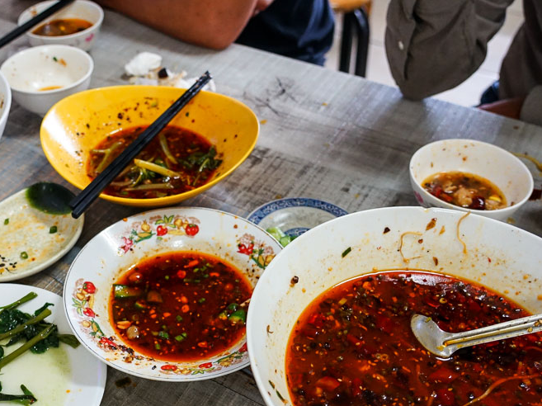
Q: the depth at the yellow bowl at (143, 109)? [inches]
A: 24.5 inches
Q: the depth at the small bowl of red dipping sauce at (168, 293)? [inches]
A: 19.2 inches
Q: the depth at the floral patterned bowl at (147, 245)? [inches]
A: 20.2 inches
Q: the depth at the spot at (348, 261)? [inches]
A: 17.5 inches
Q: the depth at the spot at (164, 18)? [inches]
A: 30.8 inches
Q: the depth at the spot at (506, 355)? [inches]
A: 16.1 inches
